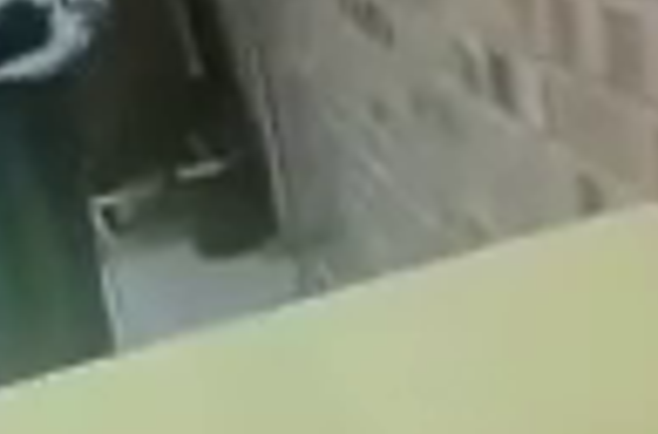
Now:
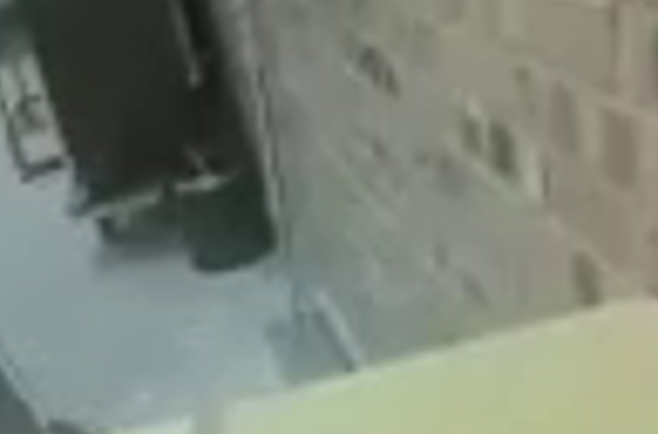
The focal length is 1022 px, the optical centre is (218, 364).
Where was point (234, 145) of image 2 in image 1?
[235, 129]
